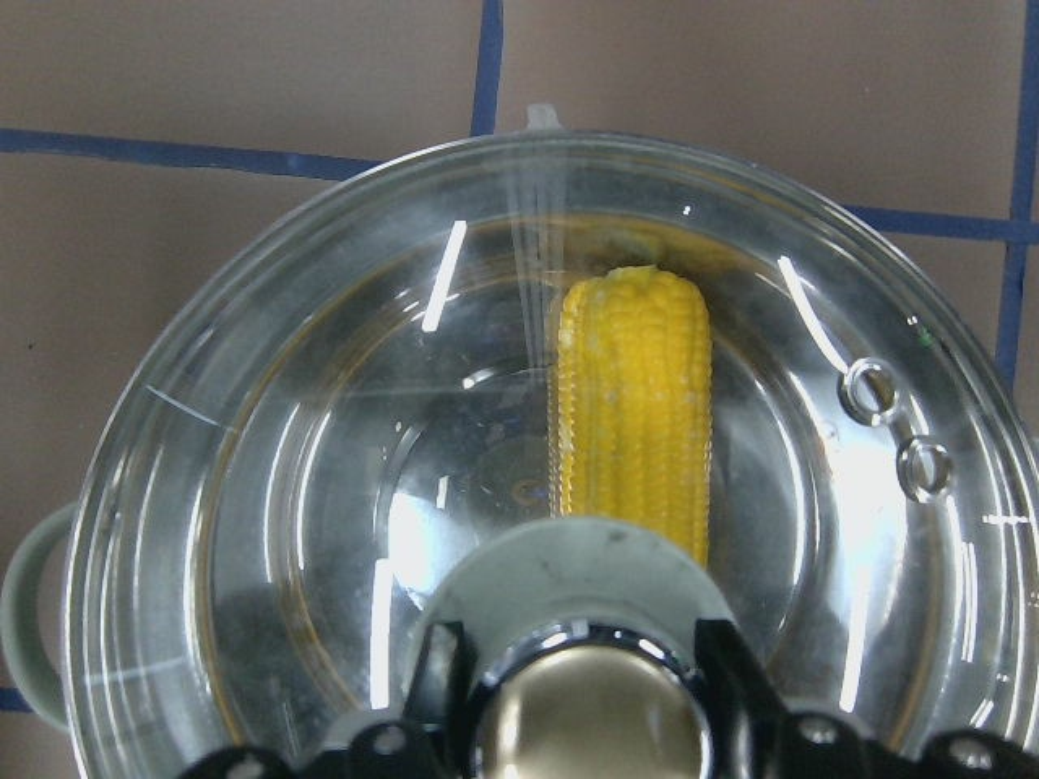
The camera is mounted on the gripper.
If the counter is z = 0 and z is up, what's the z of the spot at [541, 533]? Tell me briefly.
It's 6.7 in up.
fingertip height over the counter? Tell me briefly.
The drop is 6.5 in.
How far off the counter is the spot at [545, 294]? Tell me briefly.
Its height is 3.1 in.
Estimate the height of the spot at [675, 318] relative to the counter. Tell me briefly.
Its height is 3.7 in.
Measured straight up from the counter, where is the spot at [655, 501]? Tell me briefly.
Its height is 3.7 in.
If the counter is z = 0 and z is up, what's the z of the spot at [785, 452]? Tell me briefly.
It's 2.4 in up.
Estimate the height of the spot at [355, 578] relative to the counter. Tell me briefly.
Its height is 2.0 in.
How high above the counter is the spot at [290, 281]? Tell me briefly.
Its height is 5.0 in.
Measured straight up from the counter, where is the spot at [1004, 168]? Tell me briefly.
Its height is 0.0 in.
